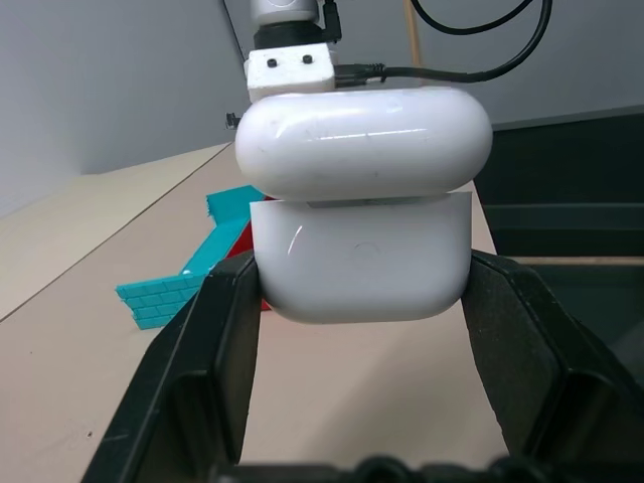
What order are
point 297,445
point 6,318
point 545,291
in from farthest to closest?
1. point 6,318
2. point 297,445
3. point 545,291

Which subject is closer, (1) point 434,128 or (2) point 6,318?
(1) point 434,128

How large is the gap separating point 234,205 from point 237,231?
0.113ft

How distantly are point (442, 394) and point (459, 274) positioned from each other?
7.7 cm

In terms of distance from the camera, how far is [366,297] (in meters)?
0.09

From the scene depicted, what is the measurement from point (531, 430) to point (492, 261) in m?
0.03

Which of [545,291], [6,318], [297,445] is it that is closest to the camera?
[545,291]

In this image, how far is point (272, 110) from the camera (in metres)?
0.07

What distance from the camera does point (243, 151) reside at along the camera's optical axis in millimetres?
75

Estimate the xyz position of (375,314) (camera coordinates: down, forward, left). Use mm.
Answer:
(16, 87, -12)

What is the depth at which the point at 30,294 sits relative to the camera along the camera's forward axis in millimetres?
350

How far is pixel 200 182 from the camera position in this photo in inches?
20.83

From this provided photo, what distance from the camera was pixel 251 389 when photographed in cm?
8.0

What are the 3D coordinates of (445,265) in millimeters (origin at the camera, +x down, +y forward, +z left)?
(5, 84, -26)

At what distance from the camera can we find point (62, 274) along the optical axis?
0.38 metres

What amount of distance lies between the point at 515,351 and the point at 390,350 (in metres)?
0.10

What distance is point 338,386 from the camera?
0.529ft

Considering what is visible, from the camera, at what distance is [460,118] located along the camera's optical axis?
73mm

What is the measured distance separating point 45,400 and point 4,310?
0.593ft

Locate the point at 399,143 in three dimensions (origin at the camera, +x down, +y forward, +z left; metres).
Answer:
(-0.018, 0.072, -0.014)

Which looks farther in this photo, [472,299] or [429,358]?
[429,358]

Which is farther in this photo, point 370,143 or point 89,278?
point 89,278

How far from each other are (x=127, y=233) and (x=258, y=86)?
31.1 cm
